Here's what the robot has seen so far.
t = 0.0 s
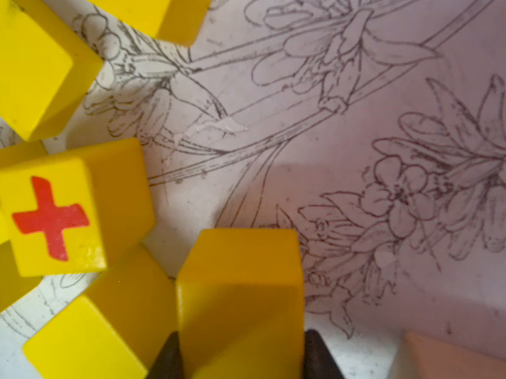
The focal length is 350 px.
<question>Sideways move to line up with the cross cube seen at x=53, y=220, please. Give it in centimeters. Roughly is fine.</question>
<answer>About 5 centimeters to the left, I think.</answer>
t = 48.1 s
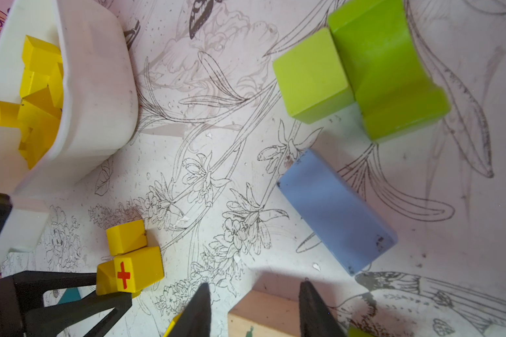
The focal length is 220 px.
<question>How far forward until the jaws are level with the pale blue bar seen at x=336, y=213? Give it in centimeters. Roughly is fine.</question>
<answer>That'd be 3 centimeters.</answer>
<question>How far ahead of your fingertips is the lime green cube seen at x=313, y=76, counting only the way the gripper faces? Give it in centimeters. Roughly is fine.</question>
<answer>5 centimeters from the fingertips.</answer>
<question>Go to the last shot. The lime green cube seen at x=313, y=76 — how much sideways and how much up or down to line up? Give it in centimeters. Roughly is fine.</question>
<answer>3 centimeters to the right and 8 centimeters up to line up with the lime green cube seen at x=313, y=76.</answer>
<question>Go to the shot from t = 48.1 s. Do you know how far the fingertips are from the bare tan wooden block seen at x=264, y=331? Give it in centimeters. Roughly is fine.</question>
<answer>Looks like 4 centimeters.</answer>
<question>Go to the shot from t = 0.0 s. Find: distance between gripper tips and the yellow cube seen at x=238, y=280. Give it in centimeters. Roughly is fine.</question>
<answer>Approximately 3 centimeters.</answer>
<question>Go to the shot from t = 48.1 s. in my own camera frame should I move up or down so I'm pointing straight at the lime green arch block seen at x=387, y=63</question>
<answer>Up, toward the lime green arch block seen at x=387, y=63.</answer>
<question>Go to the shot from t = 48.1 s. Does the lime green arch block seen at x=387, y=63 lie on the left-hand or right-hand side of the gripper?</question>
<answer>Confirmed: right.</answer>
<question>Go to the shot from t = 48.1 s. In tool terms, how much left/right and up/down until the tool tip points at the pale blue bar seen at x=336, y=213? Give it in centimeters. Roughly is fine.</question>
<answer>Approximately 4 centimeters to the right and 2 centimeters up.</answer>
